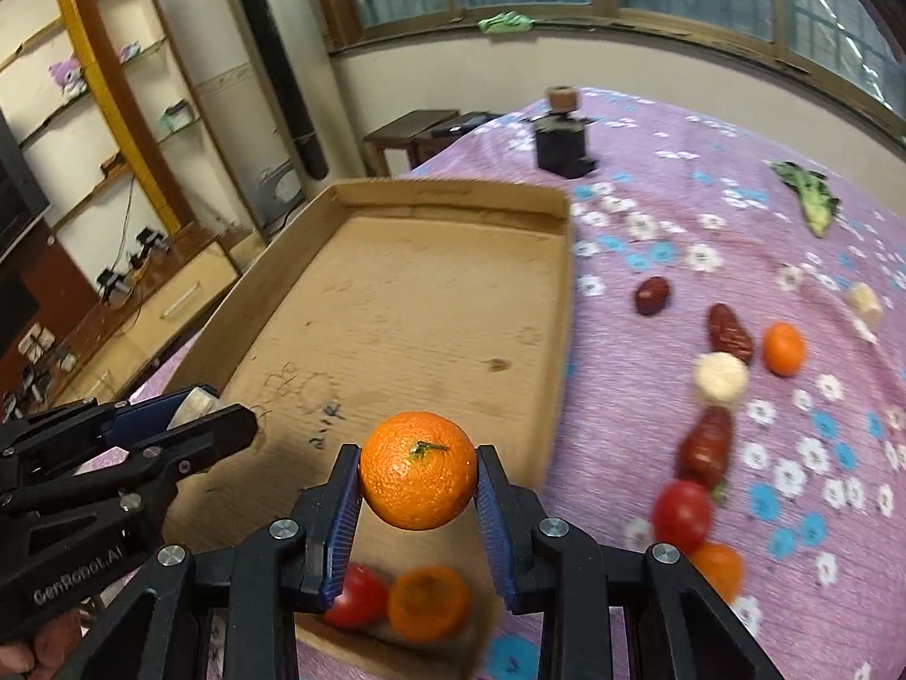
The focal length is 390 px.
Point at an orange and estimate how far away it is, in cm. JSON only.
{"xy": [417, 460], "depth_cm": 10.1}
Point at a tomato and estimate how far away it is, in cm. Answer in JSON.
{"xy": [361, 604], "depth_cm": 12.2}
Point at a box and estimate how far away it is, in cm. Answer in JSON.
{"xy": [410, 293], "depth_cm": 25.7}
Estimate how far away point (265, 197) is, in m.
1.919
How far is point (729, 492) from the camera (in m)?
0.133
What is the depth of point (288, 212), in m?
2.110
